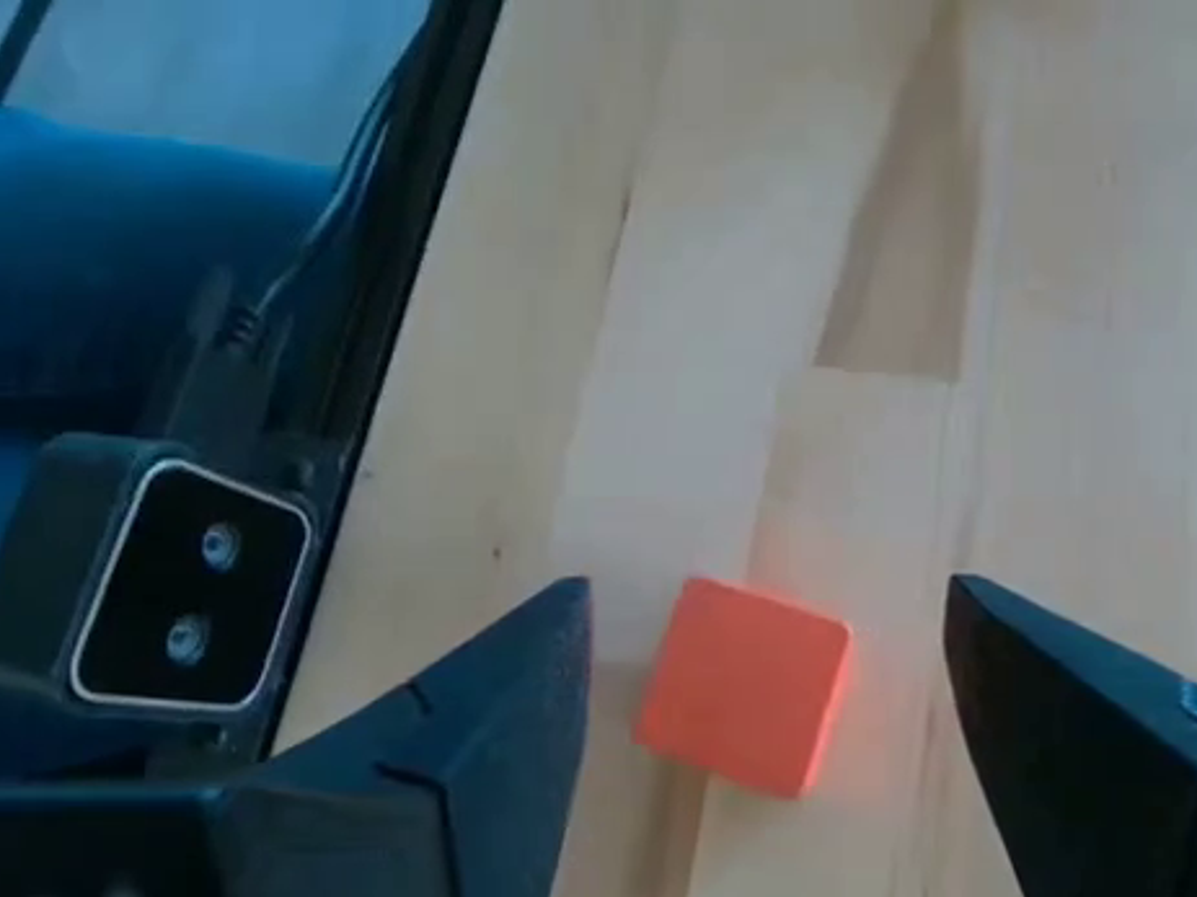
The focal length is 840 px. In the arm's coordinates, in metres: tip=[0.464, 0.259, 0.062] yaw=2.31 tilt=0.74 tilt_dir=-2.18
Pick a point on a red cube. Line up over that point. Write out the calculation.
Red cube: at (748, 683)
Going straight down, the gripper lands at: (800, 642)
Offset right in the picture ≈ -0.009 m
Offset up in the picture ≈ -0.007 m
Picture right, in the arm's axes = (cos(yaw), sin(yaw)) = (cos(2.31), sin(2.31)) = (-0.674, 0.739)
Picture up, in the arm's axes = (-sin(yaw), cos(yaw)) = (-0.739, -0.674)
Move = offset right · picture right + offset up · picture up = -0.009 · (-0.674, 0.739) + (-0.007) · (-0.739, -0.674) = (0.011, -0.002) m
New position = tip + move = (0.464, 0.259) + (0.011, -0.002) = (0.475, 0.257) m
Length of the move = √(0.011² + (-0.002)²) = 0.011 m
Already lined up (within 0.02 m)? 0.011 < 0.02, so yes
